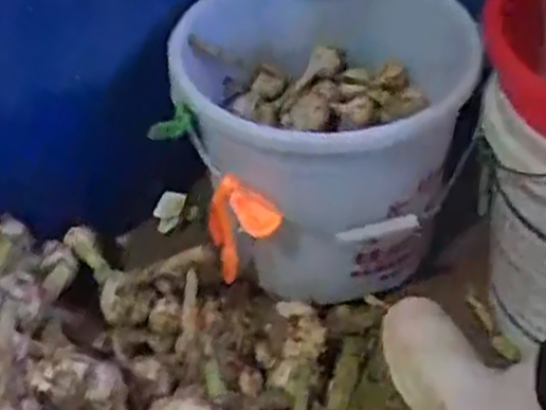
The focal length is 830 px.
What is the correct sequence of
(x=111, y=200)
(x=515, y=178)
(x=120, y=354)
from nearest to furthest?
(x=515, y=178)
(x=120, y=354)
(x=111, y=200)

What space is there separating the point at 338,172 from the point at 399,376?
0.190 meters

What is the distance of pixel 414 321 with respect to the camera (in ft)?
2.363

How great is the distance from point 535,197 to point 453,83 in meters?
0.343

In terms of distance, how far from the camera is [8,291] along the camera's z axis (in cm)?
68.0

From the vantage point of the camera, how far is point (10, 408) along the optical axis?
53.5cm

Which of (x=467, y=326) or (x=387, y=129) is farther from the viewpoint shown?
(x=467, y=326)

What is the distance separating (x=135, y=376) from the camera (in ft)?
2.188

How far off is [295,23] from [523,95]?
1.078 feet

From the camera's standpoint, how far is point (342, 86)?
0.800 metres

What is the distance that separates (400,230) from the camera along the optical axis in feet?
2.334

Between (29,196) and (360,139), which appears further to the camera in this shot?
(29,196)

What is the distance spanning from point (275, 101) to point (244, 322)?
0.222 meters

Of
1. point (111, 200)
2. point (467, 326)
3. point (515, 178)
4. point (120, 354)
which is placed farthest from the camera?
point (111, 200)

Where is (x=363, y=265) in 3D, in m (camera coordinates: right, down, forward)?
(0.083, 0.055, 0.765)

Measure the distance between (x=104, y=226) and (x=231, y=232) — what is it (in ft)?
0.916

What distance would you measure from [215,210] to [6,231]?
8.32 inches

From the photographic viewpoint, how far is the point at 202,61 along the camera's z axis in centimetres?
80.2

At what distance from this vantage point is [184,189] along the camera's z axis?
2.993 feet

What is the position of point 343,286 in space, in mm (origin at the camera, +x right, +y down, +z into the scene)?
(67, 77, 786)

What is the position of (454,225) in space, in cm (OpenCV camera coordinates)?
(16.4, 1.8, 74.8)

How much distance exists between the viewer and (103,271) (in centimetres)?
85.2
